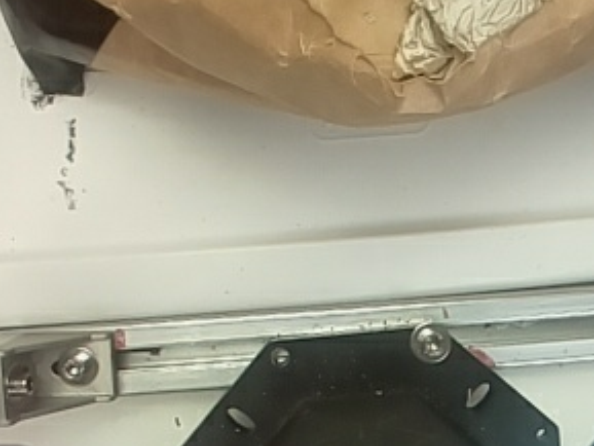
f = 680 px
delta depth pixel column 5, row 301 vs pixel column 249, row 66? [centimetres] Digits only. 13.8
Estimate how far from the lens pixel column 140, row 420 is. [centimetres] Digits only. 31.5
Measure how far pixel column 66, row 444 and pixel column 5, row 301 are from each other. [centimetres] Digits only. 7.5
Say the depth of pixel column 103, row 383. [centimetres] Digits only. 29.6
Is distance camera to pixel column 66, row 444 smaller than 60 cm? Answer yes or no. yes
